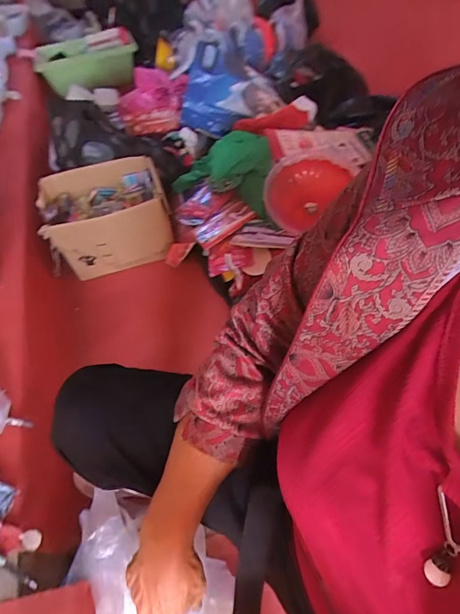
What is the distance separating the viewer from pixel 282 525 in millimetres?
345

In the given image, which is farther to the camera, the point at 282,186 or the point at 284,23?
the point at 284,23

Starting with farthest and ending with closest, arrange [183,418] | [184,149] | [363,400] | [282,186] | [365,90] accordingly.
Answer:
[365,90] → [184,149] → [282,186] → [183,418] → [363,400]

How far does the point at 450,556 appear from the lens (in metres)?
0.174

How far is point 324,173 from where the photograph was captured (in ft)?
3.071

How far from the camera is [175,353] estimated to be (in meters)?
1.038

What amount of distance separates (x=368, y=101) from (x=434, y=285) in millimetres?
1257

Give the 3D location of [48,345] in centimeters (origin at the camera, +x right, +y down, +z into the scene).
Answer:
(-44.1, 9.3, 90.1)

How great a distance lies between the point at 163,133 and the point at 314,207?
723 mm

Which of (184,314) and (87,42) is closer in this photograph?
(184,314)

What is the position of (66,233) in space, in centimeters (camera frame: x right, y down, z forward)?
(-40.3, -18.1, 91.2)

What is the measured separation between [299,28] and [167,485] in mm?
2011

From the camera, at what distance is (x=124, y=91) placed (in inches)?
54.81

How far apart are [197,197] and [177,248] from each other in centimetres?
17.5

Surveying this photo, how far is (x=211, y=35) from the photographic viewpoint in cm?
153.5

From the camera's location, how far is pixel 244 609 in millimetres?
390

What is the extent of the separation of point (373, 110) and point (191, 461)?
48.38 inches

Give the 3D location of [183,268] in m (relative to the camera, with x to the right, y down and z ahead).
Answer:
(-0.132, -0.111, 1.060)

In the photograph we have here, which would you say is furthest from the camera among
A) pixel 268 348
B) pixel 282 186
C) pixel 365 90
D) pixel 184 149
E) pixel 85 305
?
pixel 365 90

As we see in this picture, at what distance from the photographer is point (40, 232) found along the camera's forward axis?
915 mm

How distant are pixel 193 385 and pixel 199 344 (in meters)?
0.685

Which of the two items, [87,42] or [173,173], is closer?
[173,173]

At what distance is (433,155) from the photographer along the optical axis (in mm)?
173
